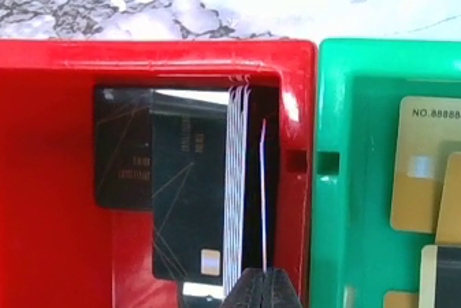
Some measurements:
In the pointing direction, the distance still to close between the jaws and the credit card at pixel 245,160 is 5.1 centimetres.
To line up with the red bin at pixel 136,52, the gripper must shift left.
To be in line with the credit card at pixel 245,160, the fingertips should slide 0.8 centimetres left.
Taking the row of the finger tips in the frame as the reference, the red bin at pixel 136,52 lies above it.
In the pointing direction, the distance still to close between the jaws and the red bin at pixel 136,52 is 6.1 centimetres.
